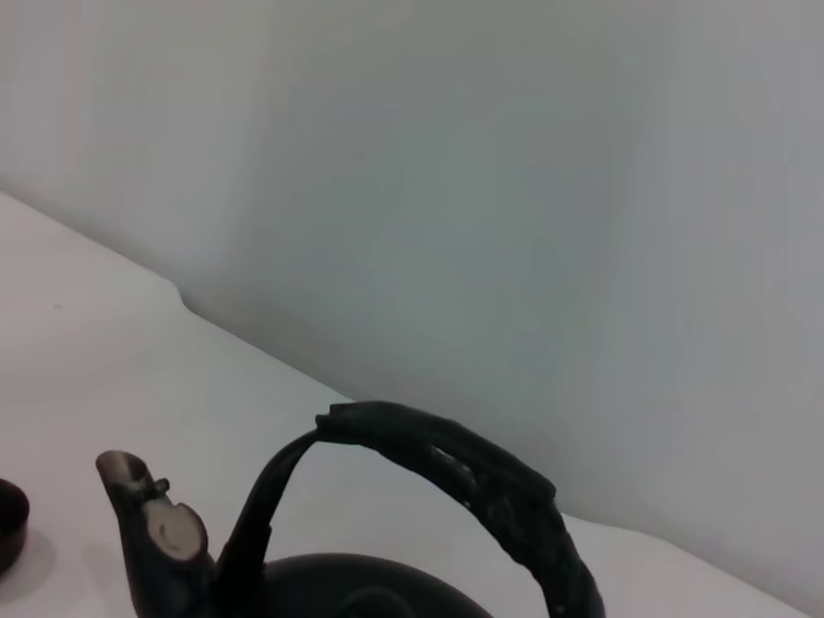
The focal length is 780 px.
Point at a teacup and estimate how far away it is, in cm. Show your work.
Pixel: (10, 522)
Endpoints: (14, 484), (14, 563)
Size in the image = 563 - 484 = 79 px
True size ≈ 3.4 cm
Depth = focal length · true size / size in the image = 780 · 3.4 / 79 = 33.6 cm
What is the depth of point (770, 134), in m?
0.346
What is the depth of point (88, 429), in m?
0.418
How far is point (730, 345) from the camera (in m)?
0.377
